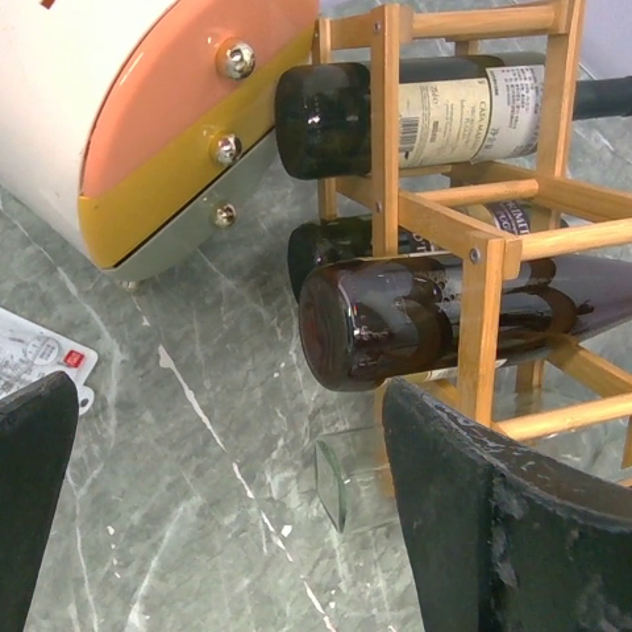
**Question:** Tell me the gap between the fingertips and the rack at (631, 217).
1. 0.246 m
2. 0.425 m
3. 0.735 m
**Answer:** 1

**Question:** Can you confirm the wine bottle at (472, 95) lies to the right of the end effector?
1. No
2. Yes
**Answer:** 2

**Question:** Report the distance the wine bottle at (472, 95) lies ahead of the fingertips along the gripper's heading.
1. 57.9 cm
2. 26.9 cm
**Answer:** 2

